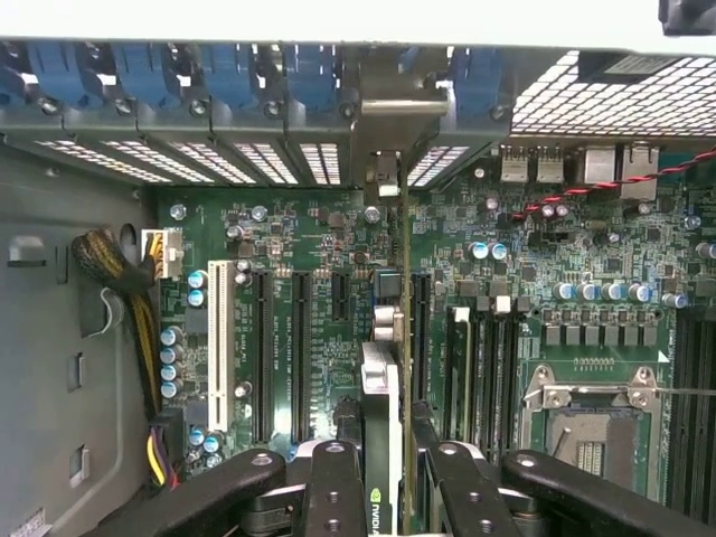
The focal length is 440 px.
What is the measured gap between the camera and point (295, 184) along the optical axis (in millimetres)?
218

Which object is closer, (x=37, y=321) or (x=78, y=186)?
(x=37, y=321)

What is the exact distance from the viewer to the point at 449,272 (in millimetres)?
233

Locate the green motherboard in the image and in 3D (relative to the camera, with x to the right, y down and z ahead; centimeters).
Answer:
(323, 225), at (-1.7, -2.5, 23.1)

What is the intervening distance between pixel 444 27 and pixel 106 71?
0.292 feet

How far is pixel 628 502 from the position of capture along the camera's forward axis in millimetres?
82

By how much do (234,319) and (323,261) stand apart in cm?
5.6

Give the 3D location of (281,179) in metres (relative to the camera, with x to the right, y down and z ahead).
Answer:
(-0.036, -0.045, 0.208)

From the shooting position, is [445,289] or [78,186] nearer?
[78,186]

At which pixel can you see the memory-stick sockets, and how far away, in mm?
(481, 368), 234 mm

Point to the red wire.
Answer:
[628, 180]

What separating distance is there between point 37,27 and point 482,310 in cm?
19.1

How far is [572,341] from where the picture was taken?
22.8 cm

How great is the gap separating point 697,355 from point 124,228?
0.302 metres

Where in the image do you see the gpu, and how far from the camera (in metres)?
(383, 404), 0.130 metres

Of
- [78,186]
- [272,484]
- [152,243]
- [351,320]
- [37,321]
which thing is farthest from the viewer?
[351,320]

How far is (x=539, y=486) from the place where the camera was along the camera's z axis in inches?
3.57

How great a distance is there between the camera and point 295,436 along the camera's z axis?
0.760 ft

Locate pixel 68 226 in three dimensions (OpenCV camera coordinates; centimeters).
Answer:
(-11.0, -1.8, 16.7)

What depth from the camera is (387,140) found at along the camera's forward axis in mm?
129

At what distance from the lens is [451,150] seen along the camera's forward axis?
143 millimetres

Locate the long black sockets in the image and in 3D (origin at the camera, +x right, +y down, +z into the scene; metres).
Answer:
[300, 359], at (-0.030, 0.045, 0.232)
